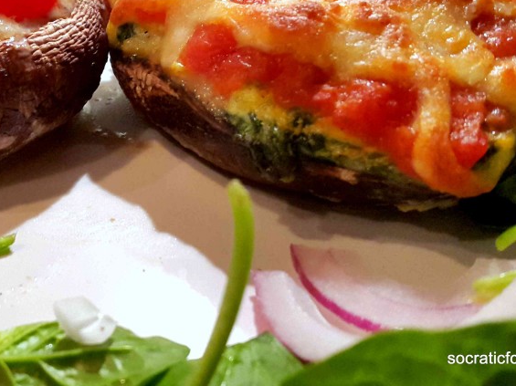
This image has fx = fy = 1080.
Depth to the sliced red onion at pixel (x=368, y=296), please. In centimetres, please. Roughly 17.9 cm.
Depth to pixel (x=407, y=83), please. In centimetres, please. Roughly 18.6 cm.
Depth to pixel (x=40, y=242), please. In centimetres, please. Roughly 19.4 cm.
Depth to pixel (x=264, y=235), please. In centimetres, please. Roughly 19.5 cm.
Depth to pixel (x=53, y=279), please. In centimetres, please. Roughly 18.5 cm.
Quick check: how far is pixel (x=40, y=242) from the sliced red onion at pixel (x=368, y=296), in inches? Roughly 2.3 in.
